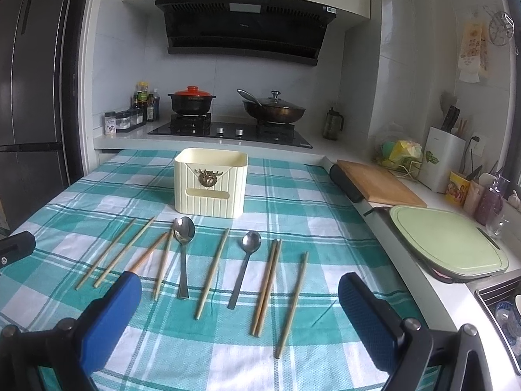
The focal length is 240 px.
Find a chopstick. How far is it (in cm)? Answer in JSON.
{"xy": [304, 263], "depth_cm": 42.2}
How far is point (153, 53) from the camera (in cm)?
125.2
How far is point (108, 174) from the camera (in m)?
0.72
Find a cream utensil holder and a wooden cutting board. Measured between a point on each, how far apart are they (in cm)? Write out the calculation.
Cream utensil holder: pixel (209, 177), depth ≈ 50.5 cm
Wooden cutting board: pixel (377, 184), depth ≈ 63.1 cm
Offset across the image ≈ 48.1 cm
Depth offset = 63.1 - 50.5 = 12.6 cm
Total distance = √(offset across the image² + depth offset²) = √(48.1² + 12.6²) = 49.7 cm
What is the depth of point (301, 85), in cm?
132.4
